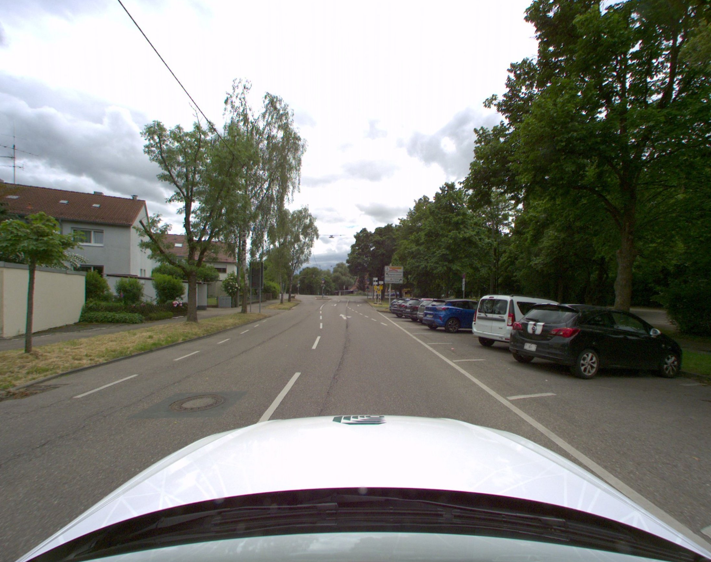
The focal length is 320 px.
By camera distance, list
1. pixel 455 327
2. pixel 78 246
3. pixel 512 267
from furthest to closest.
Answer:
pixel 512 267
pixel 455 327
pixel 78 246

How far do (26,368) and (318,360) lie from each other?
6081mm

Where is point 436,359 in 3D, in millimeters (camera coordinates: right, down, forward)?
(1941, 1863, 7477)

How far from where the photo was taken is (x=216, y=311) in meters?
26.5

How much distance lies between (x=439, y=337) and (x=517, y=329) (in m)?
4.47

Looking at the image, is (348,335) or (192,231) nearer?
(348,335)

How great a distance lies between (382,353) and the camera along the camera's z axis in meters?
8.45

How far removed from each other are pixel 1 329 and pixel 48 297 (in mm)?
2698

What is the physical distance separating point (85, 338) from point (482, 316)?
1285 cm

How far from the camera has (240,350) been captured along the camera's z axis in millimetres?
9450

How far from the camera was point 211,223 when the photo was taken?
14713mm

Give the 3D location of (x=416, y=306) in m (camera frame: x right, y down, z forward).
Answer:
(3.61, 1.48, 18.54)

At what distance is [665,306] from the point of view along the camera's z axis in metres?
13.9

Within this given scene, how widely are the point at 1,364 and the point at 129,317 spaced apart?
10.3 meters

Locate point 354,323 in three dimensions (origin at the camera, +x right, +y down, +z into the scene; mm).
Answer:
(-31, 2365, 17498)

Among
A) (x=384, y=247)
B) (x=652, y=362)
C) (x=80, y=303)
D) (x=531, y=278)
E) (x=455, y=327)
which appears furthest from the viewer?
(x=384, y=247)

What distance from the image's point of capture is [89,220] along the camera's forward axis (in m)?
24.2

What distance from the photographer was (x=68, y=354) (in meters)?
7.69

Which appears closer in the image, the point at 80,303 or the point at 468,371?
the point at 468,371

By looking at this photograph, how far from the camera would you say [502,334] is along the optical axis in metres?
8.87

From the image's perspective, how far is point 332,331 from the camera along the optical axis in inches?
550

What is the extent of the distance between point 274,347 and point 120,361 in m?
4.02

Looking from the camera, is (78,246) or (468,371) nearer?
(468,371)
